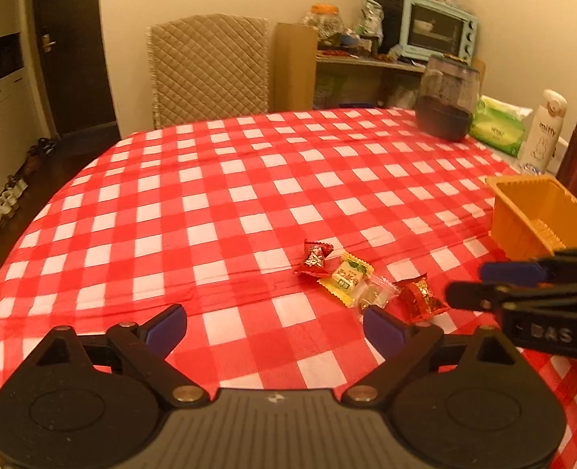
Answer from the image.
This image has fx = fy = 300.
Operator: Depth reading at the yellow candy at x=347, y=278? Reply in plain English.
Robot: The yellow candy at x=347, y=278 lies at roughly 23.8 centimeters from the camera.
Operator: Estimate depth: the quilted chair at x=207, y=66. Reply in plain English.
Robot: The camera sees the quilted chair at x=207, y=66 at a depth of 89.6 centimeters.
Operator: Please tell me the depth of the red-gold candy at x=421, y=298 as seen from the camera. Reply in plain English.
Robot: The red-gold candy at x=421, y=298 is at a depth of 21.8 centimeters.
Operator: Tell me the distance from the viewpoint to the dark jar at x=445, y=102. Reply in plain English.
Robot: From the lens, the dark jar at x=445, y=102 is about 46.2 centimeters away.
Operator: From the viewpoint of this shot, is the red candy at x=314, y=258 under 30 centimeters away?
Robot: Yes.
